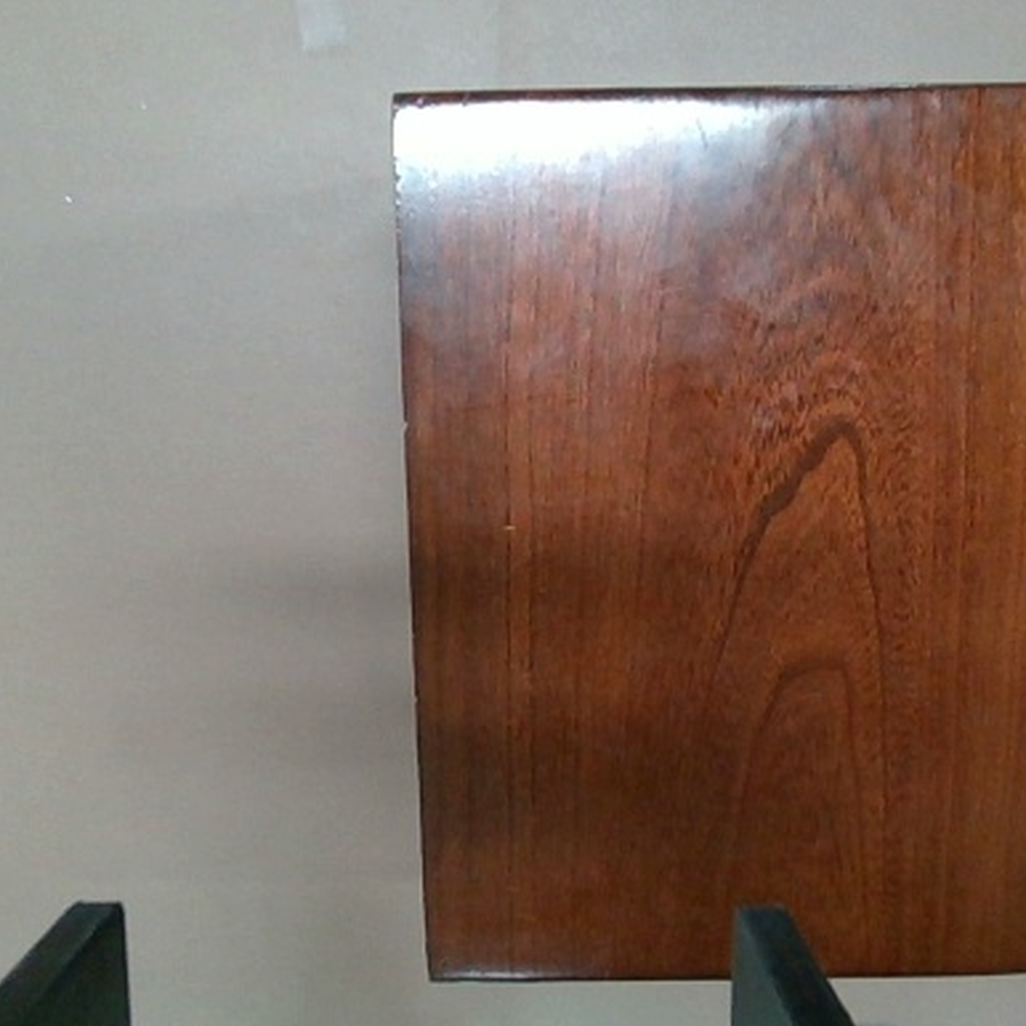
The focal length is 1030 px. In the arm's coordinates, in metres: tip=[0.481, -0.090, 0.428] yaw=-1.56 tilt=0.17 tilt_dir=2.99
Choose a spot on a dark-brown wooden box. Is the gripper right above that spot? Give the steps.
Dark-brown wooden box: at (761, 360)
Going straight down, the gripper lands at: (483, 556)
Error right in the picture ≈ 0.100 m
Error up in the picture ≈ 0.070 m
Picture right, in the arm's axes = (cos(yaw), sin(yaw)) = (cos(-1.56), sin(-1.56)) = (0.011, -1.000)
Picture up, in the arm's axes = (-sin(yaw), cos(yaw)) = (1.000, 0.011)
Move = error right · picture right + error up · picture up = 0.100 · (0.011, -1.000) + 0.070 · (1.000, 0.011) = (0.071, -0.099) m
New position = tip + move = (0.481, -0.090) + (0.071, -0.099) = (0.552, -0.189) m
Distance to move = √(0.071² + (-0.099)²) = 0.122 m
Lined up (within 0.02 m)? 0.122 ≥ 0.02, so no
